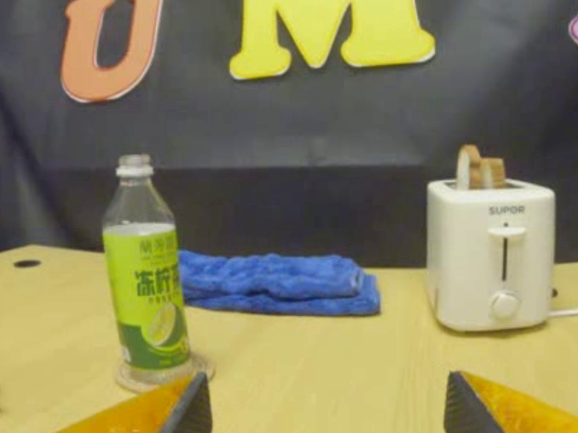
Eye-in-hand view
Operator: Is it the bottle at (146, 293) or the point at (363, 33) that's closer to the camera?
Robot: The bottle at (146, 293) sits closer.
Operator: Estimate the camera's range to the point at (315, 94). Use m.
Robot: The depth is 0.721 m.
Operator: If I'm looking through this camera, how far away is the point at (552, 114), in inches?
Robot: Roughly 22.5 in.
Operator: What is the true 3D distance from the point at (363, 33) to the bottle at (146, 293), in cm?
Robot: That's roughly 56.1 cm.
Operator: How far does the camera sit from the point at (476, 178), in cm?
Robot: Around 48.4 cm.
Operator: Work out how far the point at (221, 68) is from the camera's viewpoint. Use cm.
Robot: 79.6 cm.
